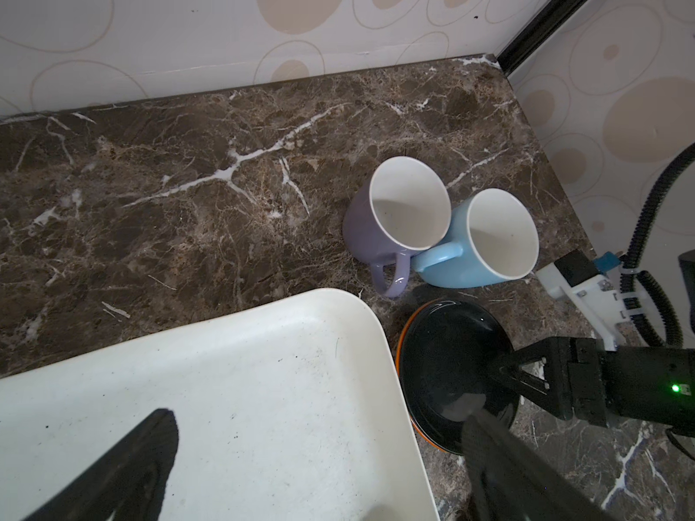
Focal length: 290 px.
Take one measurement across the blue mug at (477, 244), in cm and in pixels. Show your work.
Actual size ≈ 7.7 cm
Opposite edges: (450, 223), (519, 278)
Size in pixels = √((519 − 450)² + (278 − 223)²) = 88 px
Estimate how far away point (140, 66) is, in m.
0.294
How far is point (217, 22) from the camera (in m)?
0.289
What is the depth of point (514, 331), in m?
0.379
